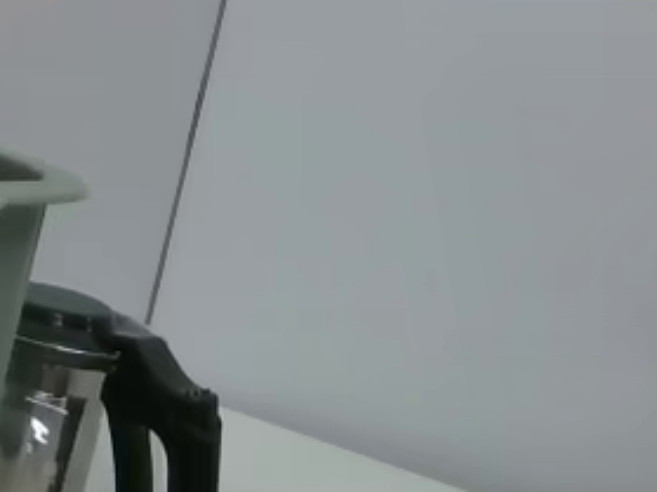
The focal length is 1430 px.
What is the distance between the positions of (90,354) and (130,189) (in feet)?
1.275

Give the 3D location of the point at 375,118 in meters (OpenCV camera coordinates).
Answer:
(0.028, -0.077, 0.886)

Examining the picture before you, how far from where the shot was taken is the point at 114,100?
824mm

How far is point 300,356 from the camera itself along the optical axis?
913 mm

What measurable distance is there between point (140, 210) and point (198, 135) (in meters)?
0.062

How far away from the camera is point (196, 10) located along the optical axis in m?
0.890

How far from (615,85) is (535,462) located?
22.9cm

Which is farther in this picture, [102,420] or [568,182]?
[568,182]

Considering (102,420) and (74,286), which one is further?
(74,286)

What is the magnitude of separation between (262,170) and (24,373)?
1.404ft

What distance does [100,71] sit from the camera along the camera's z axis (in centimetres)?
80.2

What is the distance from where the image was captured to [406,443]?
35.49 inches

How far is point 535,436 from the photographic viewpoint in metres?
0.881

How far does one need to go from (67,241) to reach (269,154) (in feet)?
0.452

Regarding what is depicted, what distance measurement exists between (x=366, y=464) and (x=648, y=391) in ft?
0.568

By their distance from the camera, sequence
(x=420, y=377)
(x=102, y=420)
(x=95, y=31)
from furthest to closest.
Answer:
(x=420, y=377) → (x=95, y=31) → (x=102, y=420)

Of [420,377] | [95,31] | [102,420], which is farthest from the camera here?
[420,377]

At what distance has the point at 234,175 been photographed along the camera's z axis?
2.992ft

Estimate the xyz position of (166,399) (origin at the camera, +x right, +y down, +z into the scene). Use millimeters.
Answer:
(-56, 53, 490)

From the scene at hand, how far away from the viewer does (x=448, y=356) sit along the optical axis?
88.9 centimetres

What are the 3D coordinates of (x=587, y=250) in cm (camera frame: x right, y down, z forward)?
(15.3, 0.4, 86.4)

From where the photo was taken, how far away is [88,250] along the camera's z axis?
0.888 metres
